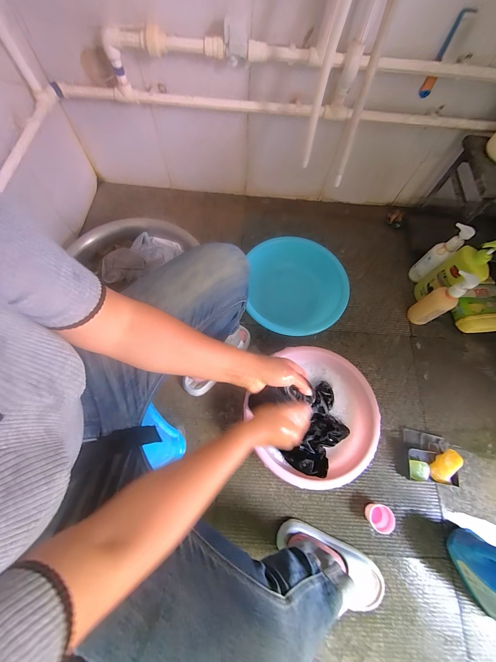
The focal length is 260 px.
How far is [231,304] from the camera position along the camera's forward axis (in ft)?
1.49

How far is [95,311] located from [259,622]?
38.2cm

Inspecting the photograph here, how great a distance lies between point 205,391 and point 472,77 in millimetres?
1053

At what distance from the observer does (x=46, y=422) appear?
218 millimetres

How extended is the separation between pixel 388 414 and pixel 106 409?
0.75 m

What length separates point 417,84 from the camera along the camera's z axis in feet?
2.15

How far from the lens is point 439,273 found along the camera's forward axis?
31.10 inches

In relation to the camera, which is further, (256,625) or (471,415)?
(471,415)

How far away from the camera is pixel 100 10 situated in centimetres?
59.7

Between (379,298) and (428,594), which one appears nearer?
(428,594)

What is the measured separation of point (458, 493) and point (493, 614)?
0.748ft

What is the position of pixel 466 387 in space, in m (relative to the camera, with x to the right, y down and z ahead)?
(0.682, 0.177, 0.799)

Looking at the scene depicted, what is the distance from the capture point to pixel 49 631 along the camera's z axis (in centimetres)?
16.8

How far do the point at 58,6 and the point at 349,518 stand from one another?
1449mm

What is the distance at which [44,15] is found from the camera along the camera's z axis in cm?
62.0

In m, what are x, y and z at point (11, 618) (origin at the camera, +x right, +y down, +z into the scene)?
(-0.144, 0.174, 0.155)

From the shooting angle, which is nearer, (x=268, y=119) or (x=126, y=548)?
(x=126, y=548)

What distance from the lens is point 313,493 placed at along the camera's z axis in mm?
692

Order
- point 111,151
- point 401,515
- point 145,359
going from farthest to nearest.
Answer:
1. point 111,151
2. point 401,515
3. point 145,359

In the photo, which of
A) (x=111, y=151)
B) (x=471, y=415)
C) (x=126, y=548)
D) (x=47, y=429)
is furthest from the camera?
(x=111, y=151)

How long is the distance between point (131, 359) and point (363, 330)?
751 millimetres

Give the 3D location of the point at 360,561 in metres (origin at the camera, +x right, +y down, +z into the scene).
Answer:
(0.264, 0.542, 0.602)

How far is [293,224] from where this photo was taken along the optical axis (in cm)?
101.3
